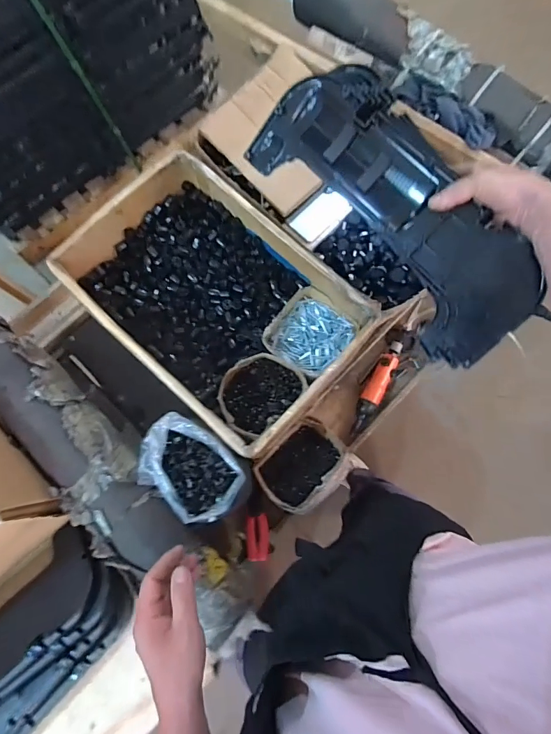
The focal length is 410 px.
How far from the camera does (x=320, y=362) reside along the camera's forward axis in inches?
31.90

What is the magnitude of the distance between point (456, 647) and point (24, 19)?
1.49 meters

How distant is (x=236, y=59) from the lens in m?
1.51

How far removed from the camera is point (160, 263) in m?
0.86

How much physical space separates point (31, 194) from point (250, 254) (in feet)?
3.96

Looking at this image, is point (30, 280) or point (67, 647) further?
point (30, 280)

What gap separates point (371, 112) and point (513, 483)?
1206mm

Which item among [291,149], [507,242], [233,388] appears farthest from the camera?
[233,388]

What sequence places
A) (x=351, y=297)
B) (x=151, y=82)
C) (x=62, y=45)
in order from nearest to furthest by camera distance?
(x=351, y=297), (x=62, y=45), (x=151, y=82)

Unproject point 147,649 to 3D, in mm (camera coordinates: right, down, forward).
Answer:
(-139, 304, 443)

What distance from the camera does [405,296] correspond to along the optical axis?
807mm

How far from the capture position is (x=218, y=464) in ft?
2.23

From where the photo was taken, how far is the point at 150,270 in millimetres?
858

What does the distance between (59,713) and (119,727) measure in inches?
4.32

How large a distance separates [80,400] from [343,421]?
52.3 cm

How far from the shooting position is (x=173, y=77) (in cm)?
158.0

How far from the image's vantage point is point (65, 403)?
2.235ft

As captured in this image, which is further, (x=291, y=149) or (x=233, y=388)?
(x=233, y=388)

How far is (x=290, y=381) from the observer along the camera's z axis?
0.81m

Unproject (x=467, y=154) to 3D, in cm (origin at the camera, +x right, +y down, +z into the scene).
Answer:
(36.3, -40.1, 77.9)

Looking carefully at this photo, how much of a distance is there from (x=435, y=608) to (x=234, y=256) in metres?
0.69

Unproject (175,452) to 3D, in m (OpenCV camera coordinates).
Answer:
(-0.174, 0.150, 0.715)

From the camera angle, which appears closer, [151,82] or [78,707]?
[78,707]
